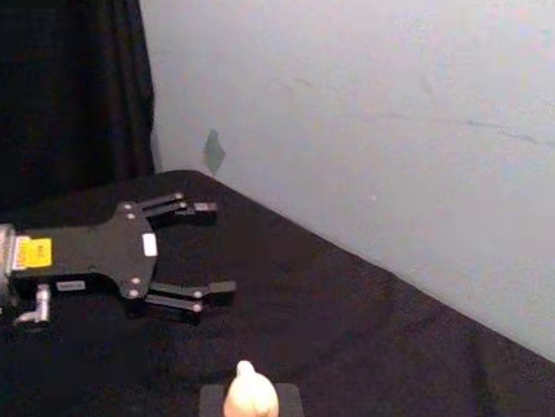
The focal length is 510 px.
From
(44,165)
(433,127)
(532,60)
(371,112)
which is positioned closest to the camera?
(532,60)

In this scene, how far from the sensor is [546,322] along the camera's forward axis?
17.51 inches

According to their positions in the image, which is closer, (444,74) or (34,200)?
(444,74)

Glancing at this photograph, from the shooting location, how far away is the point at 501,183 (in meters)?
0.45

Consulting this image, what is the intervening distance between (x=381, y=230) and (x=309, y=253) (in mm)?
88

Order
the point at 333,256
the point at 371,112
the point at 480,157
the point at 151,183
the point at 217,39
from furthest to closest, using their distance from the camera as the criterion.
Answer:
the point at 151,183
the point at 217,39
the point at 333,256
the point at 371,112
the point at 480,157

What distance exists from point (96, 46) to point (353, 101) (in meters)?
0.54

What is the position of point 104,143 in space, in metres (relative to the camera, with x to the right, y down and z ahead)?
(-0.329, -0.123, 0.950)

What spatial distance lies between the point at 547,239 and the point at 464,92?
13.8 centimetres

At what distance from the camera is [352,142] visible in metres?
0.57

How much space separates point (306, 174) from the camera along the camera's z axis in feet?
2.13

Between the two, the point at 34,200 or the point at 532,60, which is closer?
the point at 532,60

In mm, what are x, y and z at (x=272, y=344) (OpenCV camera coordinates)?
(-4, 124, 458)

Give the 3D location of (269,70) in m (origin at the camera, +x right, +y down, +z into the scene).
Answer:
(-0.012, -0.173, 0.656)

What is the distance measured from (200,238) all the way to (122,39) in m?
0.44

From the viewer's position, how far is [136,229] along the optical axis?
360 millimetres

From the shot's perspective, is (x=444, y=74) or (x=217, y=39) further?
(x=217, y=39)

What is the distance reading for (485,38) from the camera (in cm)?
42.7

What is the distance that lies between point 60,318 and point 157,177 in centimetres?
39.5

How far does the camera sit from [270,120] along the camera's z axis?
681mm

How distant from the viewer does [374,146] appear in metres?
0.55

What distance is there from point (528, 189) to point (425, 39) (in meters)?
0.15

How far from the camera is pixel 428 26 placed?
0.46m
